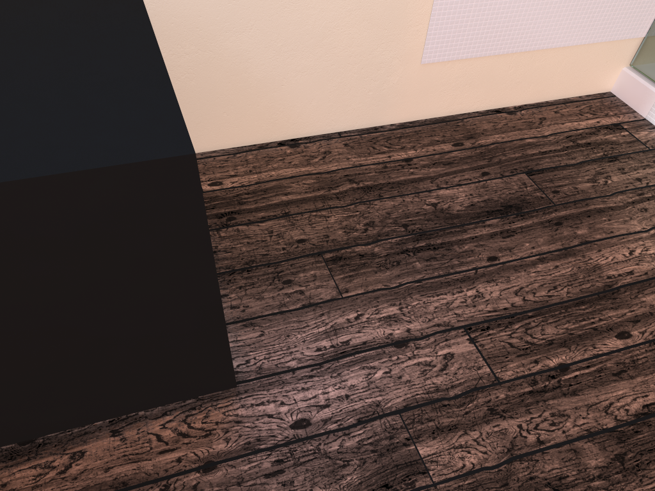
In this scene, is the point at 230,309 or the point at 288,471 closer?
the point at 288,471

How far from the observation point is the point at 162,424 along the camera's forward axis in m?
1.43

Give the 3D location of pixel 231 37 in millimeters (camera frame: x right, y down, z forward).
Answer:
(-319, -769, 1889)

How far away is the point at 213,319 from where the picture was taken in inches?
48.0

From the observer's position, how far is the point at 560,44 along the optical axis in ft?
7.74

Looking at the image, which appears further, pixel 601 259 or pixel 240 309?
pixel 601 259

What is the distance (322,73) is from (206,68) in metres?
0.43

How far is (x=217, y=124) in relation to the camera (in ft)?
6.98

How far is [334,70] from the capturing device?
211 centimetres

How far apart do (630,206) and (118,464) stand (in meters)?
1.91

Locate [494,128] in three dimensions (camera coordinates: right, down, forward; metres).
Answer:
(0.71, -0.60, 2.42)

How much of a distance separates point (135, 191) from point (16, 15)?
587mm

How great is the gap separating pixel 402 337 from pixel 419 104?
1.16 meters

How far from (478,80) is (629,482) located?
164 centimetres

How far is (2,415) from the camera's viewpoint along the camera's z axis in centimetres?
126

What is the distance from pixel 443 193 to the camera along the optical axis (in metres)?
2.09

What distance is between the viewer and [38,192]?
82 cm

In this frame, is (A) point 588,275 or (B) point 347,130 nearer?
(A) point 588,275

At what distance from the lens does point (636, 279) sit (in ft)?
6.03

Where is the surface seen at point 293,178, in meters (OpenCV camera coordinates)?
(-0.13, -0.33, 2.12)

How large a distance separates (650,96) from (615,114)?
15 cm

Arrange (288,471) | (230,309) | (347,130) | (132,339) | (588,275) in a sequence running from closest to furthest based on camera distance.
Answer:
(132,339) → (288,471) → (230,309) → (588,275) → (347,130)

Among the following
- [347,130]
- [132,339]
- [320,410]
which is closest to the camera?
[132,339]
